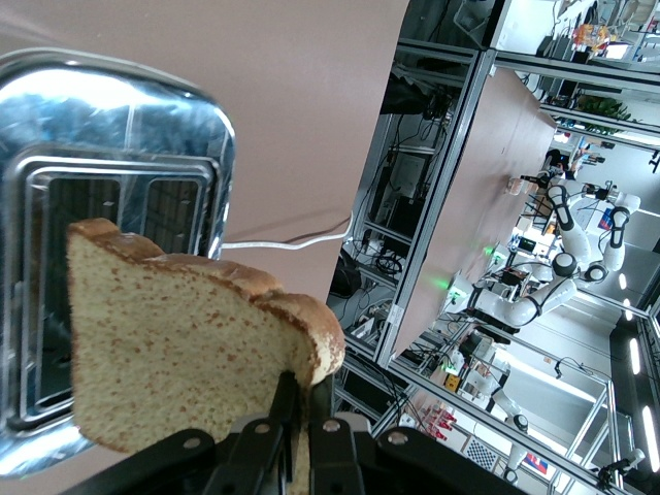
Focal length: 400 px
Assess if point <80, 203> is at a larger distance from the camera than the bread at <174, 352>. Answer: Yes
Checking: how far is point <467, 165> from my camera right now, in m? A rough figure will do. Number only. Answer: 1.27
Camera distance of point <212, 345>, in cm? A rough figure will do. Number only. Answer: 17
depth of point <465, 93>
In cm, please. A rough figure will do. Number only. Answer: 115
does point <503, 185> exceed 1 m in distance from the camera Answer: Yes
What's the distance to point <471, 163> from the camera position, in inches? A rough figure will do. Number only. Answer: 51
